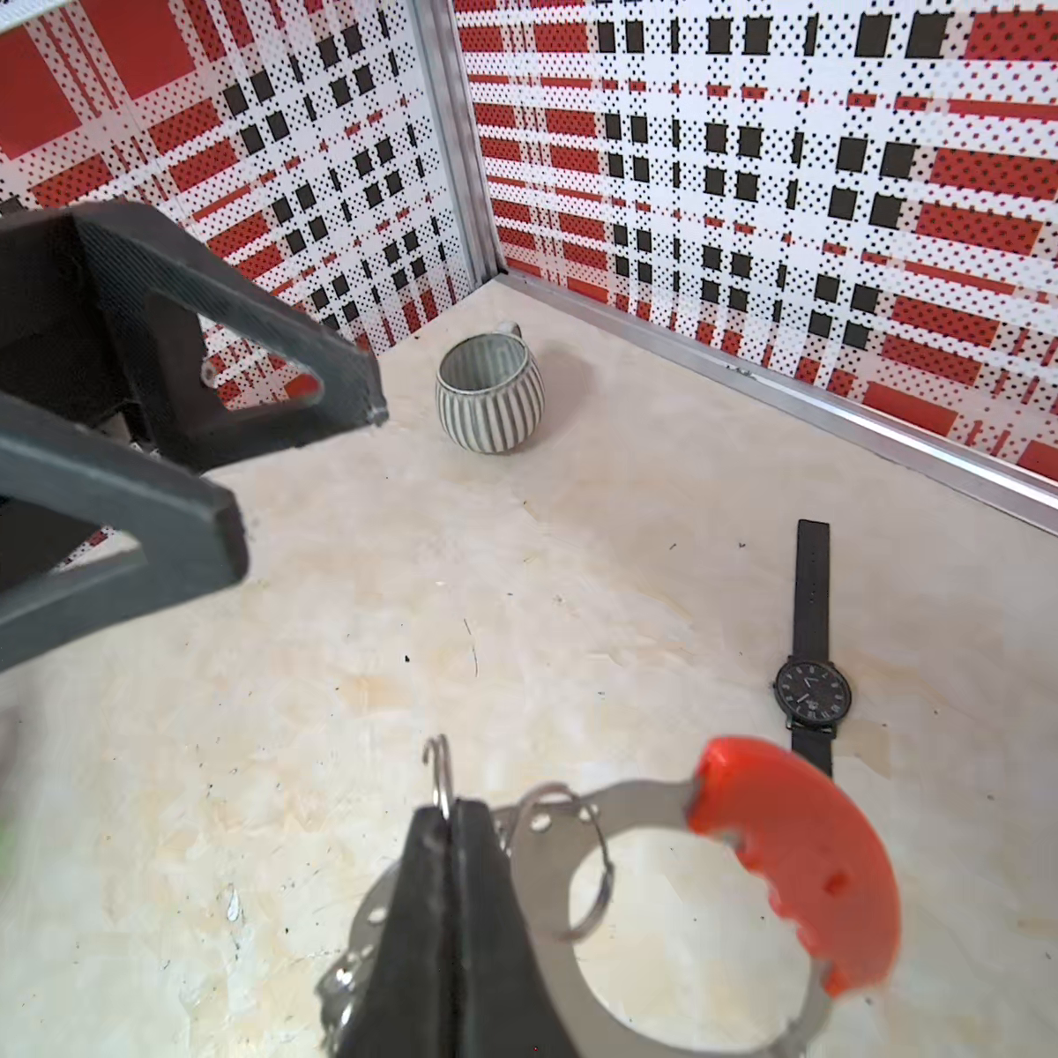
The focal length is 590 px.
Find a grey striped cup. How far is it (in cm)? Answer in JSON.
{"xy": [488, 393], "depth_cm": 50.8}
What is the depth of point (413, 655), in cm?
45.9
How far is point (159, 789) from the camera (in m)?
0.442
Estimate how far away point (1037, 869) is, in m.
0.291
